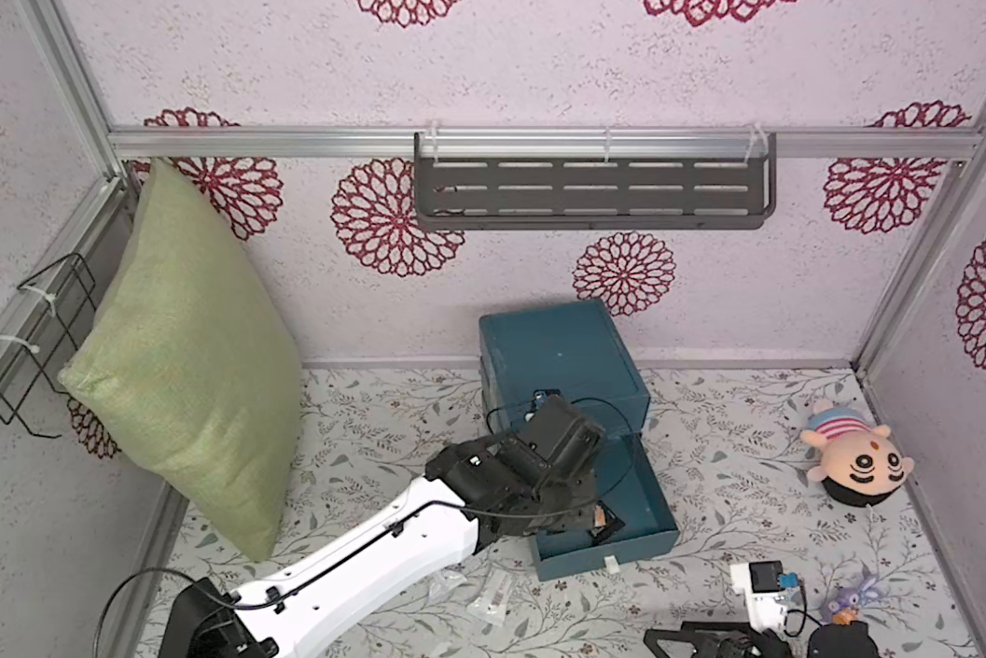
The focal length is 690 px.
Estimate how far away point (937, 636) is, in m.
0.922
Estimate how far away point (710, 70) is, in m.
0.903
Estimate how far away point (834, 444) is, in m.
1.056
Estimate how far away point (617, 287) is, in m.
1.179
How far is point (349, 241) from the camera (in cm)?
109.4
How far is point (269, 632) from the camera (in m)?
0.449
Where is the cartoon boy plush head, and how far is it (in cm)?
(862, 465), 99.7 cm
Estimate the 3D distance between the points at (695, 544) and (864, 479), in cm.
25.6
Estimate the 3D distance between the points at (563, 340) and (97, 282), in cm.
60.8
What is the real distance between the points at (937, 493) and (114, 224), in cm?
128.4
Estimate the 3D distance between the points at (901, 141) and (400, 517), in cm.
90.2
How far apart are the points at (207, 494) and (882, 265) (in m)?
1.095
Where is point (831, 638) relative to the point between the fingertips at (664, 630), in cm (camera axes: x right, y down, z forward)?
11.2, -3.7, -15.7
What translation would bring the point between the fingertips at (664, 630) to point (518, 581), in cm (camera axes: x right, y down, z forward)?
-15.9, -1.2, 19.3
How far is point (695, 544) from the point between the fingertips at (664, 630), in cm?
26.9
